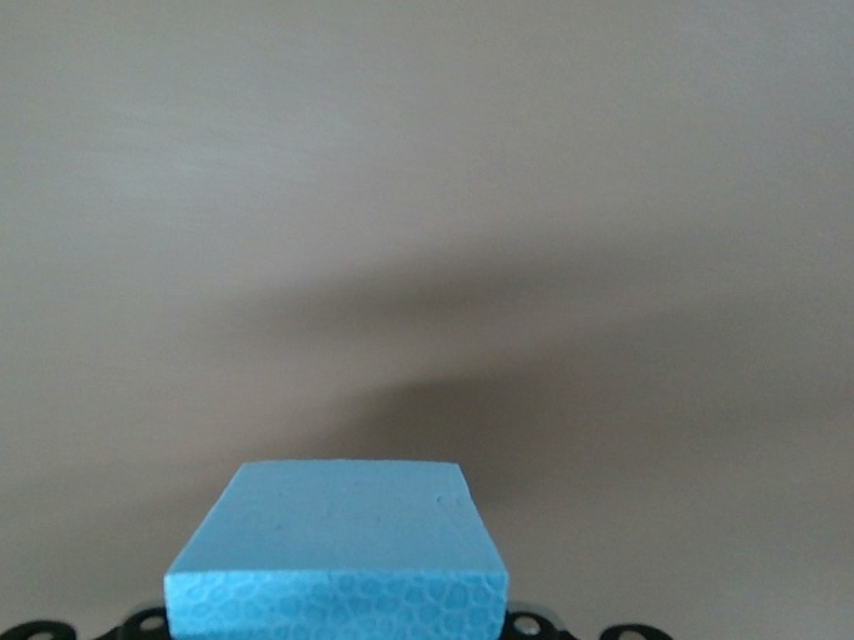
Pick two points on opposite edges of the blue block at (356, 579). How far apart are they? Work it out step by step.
Real span ≈ 6.3 cm
Edges: (165, 579), (508, 579)
Span in the image = 508 - 165 = 343 px
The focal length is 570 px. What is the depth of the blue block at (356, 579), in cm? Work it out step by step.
Distance = focal length × real span / span in the image = 570 × 6.3 / 343 = 10.5 cm
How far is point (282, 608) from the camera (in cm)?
10.6
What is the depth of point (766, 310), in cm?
29.4
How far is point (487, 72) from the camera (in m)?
0.26
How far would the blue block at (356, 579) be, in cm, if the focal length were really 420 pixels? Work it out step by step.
Distance = focal length × real span / span in the image = 420 × 6.3 / 343 = 7.7 cm
